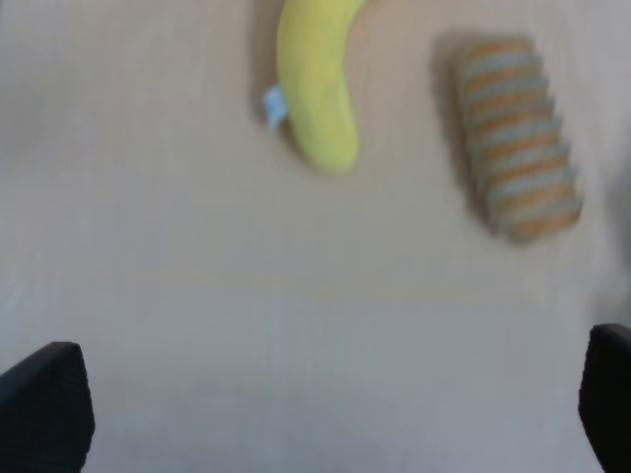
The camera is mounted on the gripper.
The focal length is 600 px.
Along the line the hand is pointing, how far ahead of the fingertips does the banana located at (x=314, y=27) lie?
0.297 metres.

